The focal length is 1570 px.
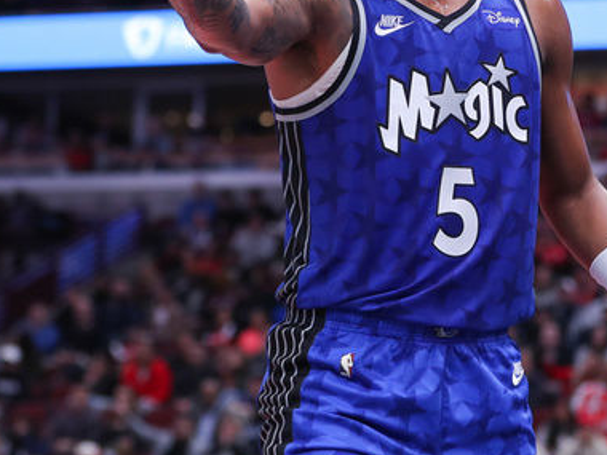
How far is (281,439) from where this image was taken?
11.5 ft

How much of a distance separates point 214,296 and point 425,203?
16084 millimetres

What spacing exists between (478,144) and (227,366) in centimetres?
1251

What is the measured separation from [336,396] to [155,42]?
21.5 m

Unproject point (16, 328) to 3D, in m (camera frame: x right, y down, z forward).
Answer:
(-3.97, 1.39, 22.13)

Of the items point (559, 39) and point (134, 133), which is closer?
point (559, 39)

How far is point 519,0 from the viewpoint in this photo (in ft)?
12.7

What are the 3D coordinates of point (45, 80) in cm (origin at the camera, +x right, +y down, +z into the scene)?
(-468, -267, 2872)

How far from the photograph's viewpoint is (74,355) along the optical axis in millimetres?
18633

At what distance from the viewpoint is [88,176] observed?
26501 millimetres

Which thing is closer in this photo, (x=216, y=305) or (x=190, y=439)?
(x=190, y=439)

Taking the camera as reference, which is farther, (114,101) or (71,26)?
(114,101)

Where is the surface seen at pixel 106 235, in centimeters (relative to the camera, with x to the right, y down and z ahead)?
(-305, 12, 2456)

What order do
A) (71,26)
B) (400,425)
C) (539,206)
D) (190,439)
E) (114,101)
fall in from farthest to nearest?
(114,101)
(71,26)
(190,439)
(539,206)
(400,425)

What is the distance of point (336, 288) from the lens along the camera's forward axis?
11.7ft

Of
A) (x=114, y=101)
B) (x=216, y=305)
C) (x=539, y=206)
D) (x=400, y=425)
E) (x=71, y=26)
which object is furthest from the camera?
(x=114, y=101)

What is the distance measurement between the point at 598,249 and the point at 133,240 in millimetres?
21110

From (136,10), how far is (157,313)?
7.44 m

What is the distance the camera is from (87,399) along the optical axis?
53.1 feet

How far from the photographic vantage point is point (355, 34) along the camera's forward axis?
141 inches

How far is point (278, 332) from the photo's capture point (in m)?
3.70

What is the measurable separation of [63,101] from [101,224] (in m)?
5.15

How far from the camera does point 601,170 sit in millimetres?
22411
